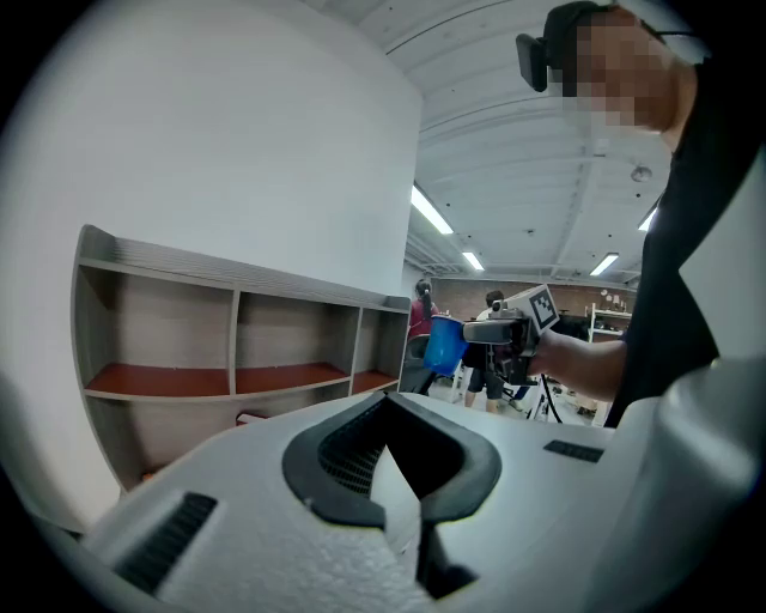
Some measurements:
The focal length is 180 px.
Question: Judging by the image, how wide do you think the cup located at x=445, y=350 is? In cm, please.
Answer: 5.1 centimetres

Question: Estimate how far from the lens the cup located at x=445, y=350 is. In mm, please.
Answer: 234 millimetres

